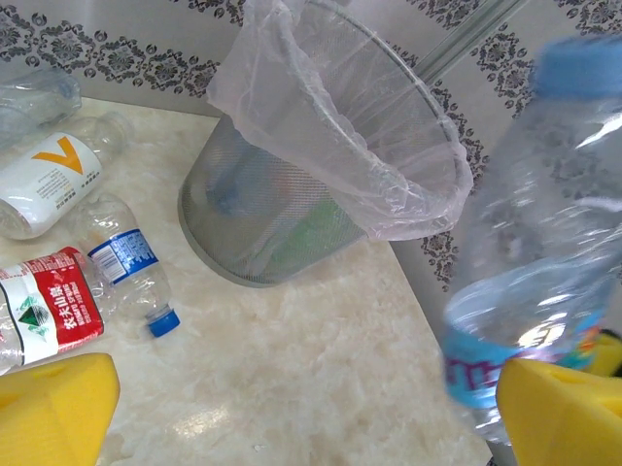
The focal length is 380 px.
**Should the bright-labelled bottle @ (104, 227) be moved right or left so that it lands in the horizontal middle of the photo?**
right

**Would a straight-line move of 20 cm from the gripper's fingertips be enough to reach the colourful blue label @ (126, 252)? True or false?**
false

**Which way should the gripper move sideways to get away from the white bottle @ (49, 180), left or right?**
right

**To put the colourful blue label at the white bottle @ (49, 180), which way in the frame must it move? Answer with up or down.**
up

